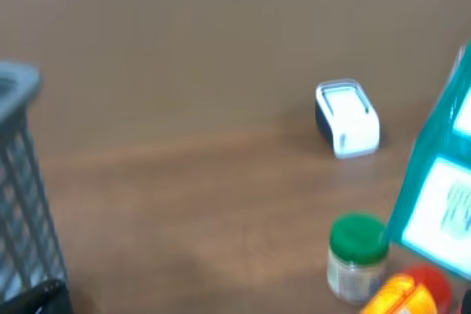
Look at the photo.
Judging from the image, the jar is about 10.3 centimeters long.
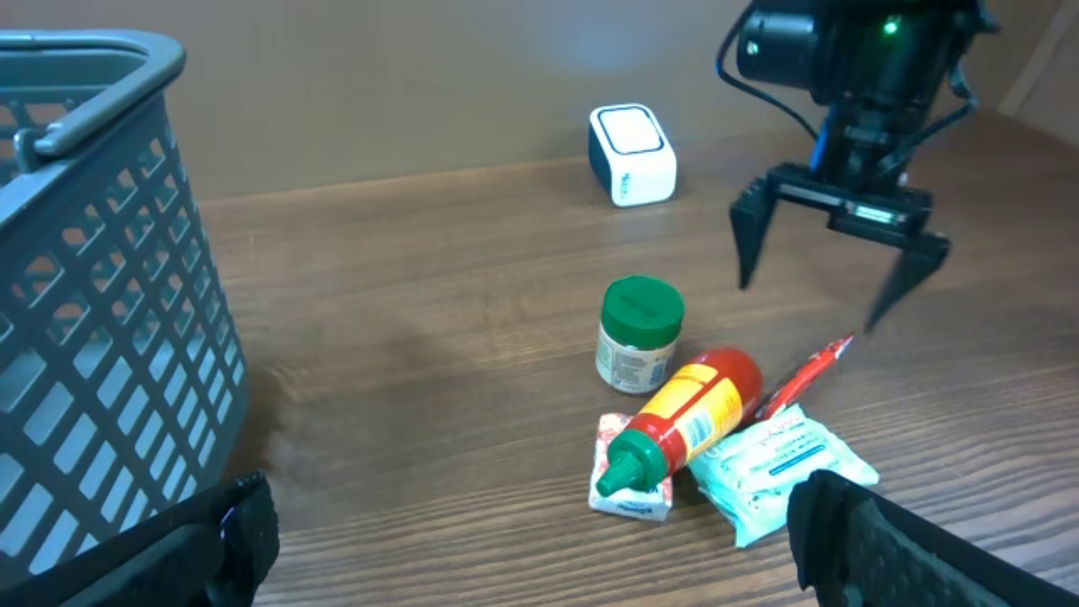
Judging from the image, the green-lidded jar is about 10.1 centimeters long.
